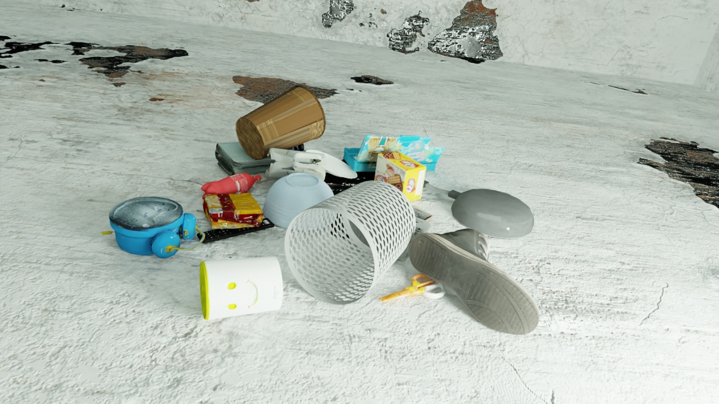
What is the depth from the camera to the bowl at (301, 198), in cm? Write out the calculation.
Edge pixels: (264, 216), (319, 178)
Real size parallel to the image plane: about 13.3 cm
Apparent size = sqrt((319 - 264)^2 + (216 - 178)^2) = 67 px
Focal length: about 520 px
Depth = focal length * real size / apparent size = 520 * 13.3 / 67 = 103.2 cm
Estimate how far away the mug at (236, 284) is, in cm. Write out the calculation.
Edge pixels: (199, 287), (282, 287)
Real size parallel to the image plane: about 12.0 cm
Apparent size = 282 - 199 = 83 px
Depth = focal length * real size / apparent size = 520 * 12.0 / 83 = 75.2 cm
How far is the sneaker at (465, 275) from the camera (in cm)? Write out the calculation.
Edge pixels: (418, 233), (533, 330)
Real size parallel to the image plane: about 24.6 cm
Apparent size = sqrt((533 - 418)^2 + (330 - 233)^2) = 150 px
Depth = focal length * real size / apparent size = 520 * 24.6 / 150 = 85.3 cm
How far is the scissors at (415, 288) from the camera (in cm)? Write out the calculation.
Edge pixels: (380, 297), (444, 294)
Real size parallel to the image plane: about 10.5 cm
Apparent size = sqrt((444 - 380)^2 + (297 - 294)^2) = 64 px
Depth = focal length * real size / apparent size = 520 * 10.5 / 64 = 85.3 cm
